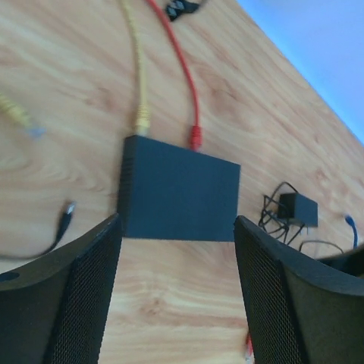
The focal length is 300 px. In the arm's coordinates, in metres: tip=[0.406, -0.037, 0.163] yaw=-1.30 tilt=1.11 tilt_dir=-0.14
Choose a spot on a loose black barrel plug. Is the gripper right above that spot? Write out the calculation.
Loose black barrel plug: pixel (67, 216)
Spot straight below the gripper: (73, 218)
Gap right in the picture ≈ -0.006 m
Gap up in the picture ≈ 0.002 m
Picture right, in the arm's axes = (cos(yaw), sin(yaw)) = (cos(-1.30), sin(-1.30)) = (0.267, -0.964)
Picture up, in the arm's axes = (-sin(yaw), cos(yaw)) = (0.964, 0.267)
Move = gap right × picture right + gap up × picture up = -0.006 × (0.267, -0.964) + 0.002 × (0.964, 0.267) = (0.000, 0.006) m
Target = tip + move = (0.406, -0.037) + (0.000, 0.006) = (0.406, -0.031) m
Length of the move = √(0.000² + 0.006²) = 0.006 m
Lined up (within 0.02 m)? 0.006 < 0.02, so yes
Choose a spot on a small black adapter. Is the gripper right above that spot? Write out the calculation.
Small black adapter: pixel (297, 209)
Spot straight below the gripper: (73, 218)
Gap right in the picture ≈ 0.336 m
Gap up in the picture ≈ 0.014 m
Picture right, in the arm's axes = (cos(yaw), sin(yaw)) = (cos(-1.30), sin(-1.30)) = (0.267, -0.964)
Picture up, in the arm's axes = (-sin(yaw), cos(yaw)) = (0.964, 0.267)
Move = gap right × picture right + gap up × picture up = 0.336 × (0.267, -0.964) + 0.014 × (0.964, 0.267) = (0.103, -0.320) m
Target = tip + move = (0.406, -0.037) + (0.103, -0.320) = (0.509, -0.357) m
Length of the move = √(0.103² + (-0.320)²) = 0.336 m
Lined up (within 0.02 m)? 0.336 ≥ 0.02, so no
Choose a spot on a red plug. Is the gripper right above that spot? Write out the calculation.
Red plug: pixel (196, 138)
Spot straight below the gripper: (73, 218)
Gap right in the picture ≈ 0.136 m
Gap up in the picture ≈ 0.092 m
Picture right, in the arm's axes = (cos(yaw), sin(yaw)) = (cos(-1.30), sin(-1.30)) = (0.267, -0.964)
Picture up, in the arm's axes = (-sin(yaw), cos(yaw)) = (0.964, 0.267)
Move = gap right × picture right + gap up × picture up = 0.136 × (0.267, -0.964) + 0.092 × (0.964, 0.267) = (0.125, -0.107) m
Target = tip + move = (0.406, -0.037) + (0.125, -0.107) = (0.531, -0.144) m
Length of the move = √(0.125² + (-0.107)²) = 0.165 m
Lined up (within 0.02 m)? 0.165 ≥ 0.02, so no
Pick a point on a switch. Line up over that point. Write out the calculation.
Switch: pixel (178, 199)
Spot straight below the gripper: (73, 218)
Gap right in the picture ≈ 0.102 m
Gap up in the picture ≈ 0.020 m
Picture right, in the arm's axes = (cos(yaw), sin(yaw)) = (cos(-1.30), sin(-1.30)) = (0.267, -0.964)
Picture up, in the arm's axes = (-sin(yaw), cos(yaw)) = (0.964, 0.267)
Move = gap right × picture right + gap up × picture up = 0.102 × (0.267, -0.964) + 0.020 × (0.964, 0.267) = (0.047, -0.093) m
Target = tip + move = (0.406, -0.037) + (0.047, -0.093) = (0.453, -0.130) m
Length of the move = √(0.047² + (-0.093)²) = 0.104 m
Lined up already (within 0.02 m)? 0.104 ≥ 0.02, so no
